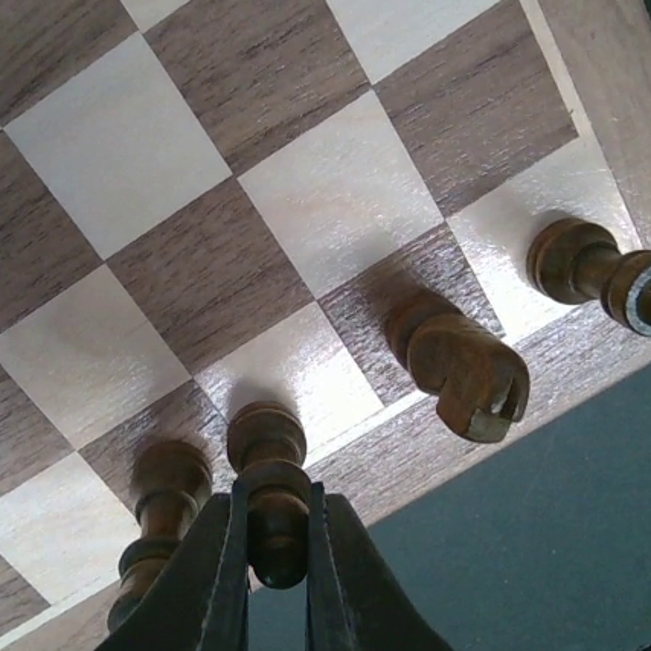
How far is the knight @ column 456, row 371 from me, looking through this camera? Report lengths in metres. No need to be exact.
0.10 metres, roughly.

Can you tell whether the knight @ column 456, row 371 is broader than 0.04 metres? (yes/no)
no

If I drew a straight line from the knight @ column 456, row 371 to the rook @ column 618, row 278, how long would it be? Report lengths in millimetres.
Straight line: 31 millimetres.

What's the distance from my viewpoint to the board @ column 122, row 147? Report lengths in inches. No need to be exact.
4 inches, roughly.

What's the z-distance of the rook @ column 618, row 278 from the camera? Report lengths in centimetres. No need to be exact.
Around 10 centimetres.

